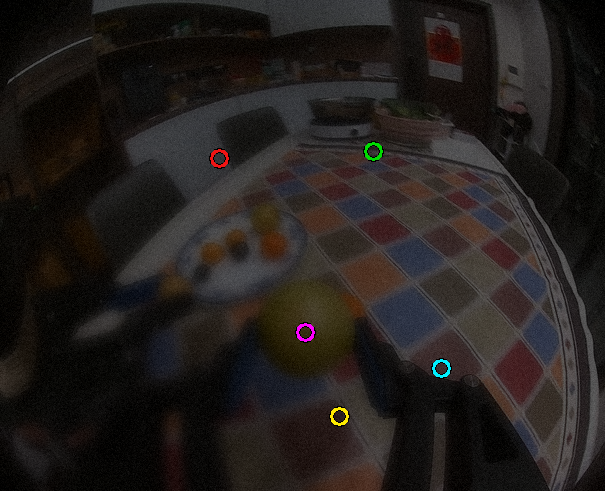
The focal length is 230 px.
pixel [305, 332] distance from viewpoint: 9.2 cm
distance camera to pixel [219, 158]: 115.0 cm
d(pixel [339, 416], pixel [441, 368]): 11.4 cm
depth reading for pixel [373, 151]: 64.0 cm
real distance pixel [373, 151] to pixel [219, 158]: 88.9 cm
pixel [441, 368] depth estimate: 19.3 cm
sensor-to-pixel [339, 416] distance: 17.8 cm
